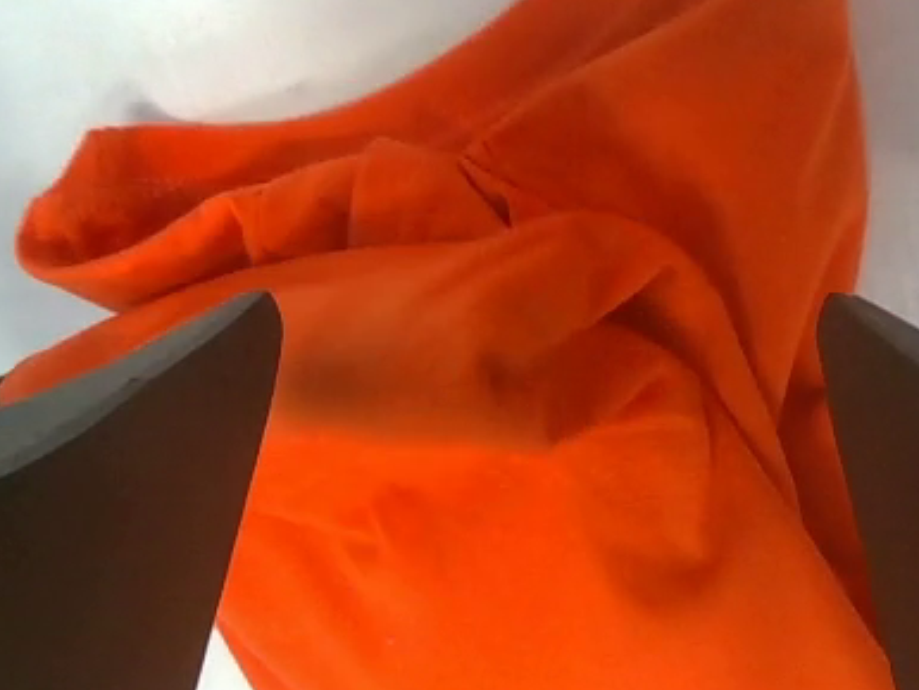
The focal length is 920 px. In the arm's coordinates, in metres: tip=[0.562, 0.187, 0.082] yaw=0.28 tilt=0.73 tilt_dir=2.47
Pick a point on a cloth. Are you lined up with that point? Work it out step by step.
Cloth: pixel (551, 529)
Where the gripper would land if it went straight down: (618, 261)
Error right in the picture ≈ -0.012 m
Error up in the picture ≈ -0.062 m
Picture right, in the arm's axes = (cos(yaw), sin(yaw)) = (cos(0.28), sin(0.28)) = (0.961, 0.276)
Picture up, in the arm's axes = (-sin(yaw), cos(yaw)) = (-0.276, 0.961)
Move = error right × picture right + error up × picture up = -0.012 × (0.961, 0.276) + (-0.062) × (-0.276, 0.961) = (0.006, -0.063) m
Goal = tip + move = (0.562, 0.187) + (0.006, -0.063) = (0.568, 0.124) m
Length of the move = √(0.006² + (-0.063)²) = 0.063 m
Lined up (within 0.02 m)? 0.063 ≥ 0.02, so no
